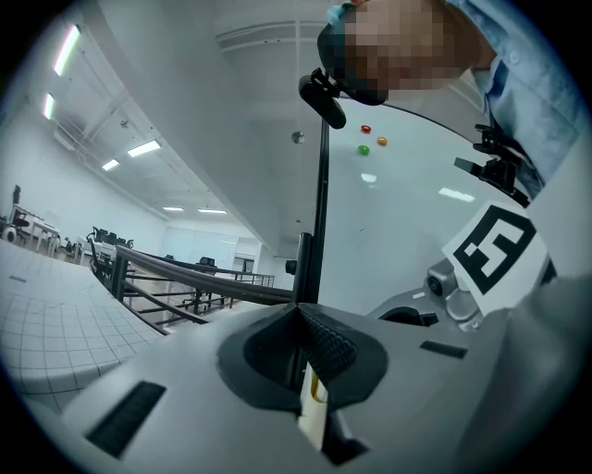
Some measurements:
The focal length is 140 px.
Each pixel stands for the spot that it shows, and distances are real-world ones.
1. How far is the spot at pixel (233, 189) located from the spot at pixel (391, 193)? Roughly is fine. Use a full sentence.
The spot at pixel (391, 193) lies at a distance from the spot at pixel (233, 189) of about 8 ft.
2. How far off is the spot at pixel (233, 189) from whoever took this picture? Roughly is fine. Use a full sentence.
Along the camera's viewing axis, the spot at pixel (233, 189) is 7 ft out.
3. Say how far the spot at pixel (285, 230) is from the spot at pixel (289, 143). Roughly is fine. Use a full sentence.
The spot at pixel (285, 230) and the spot at pixel (289, 143) are 11 ft apart.
4. The spot at pixel (285, 230) — depth? Roughly is fine. Use a full sentence.
The spot at pixel (285, 230) sits 18 ft from the camera.
5. Estimate how far from the lens the spot at pixel (258, 261) is. Roughly is fine. Use a full sentence.
Along the camera's viewing axis, the spot at pixel (258, 261) is 19 ft out.
6. Can you tell how far the spot at pixel (240, 255) is from the camera? Roughly is fine. Use a full sentence.
From where the picture was taken, the spot at pixel (240, 255) is about 17 ft away.
7. The spot at pixel (289, 143) is how far from the camera? Roughly is fine. Use a full sentence.
The spot at pixel (289, 143) appears at a camera distance of 8 ft.
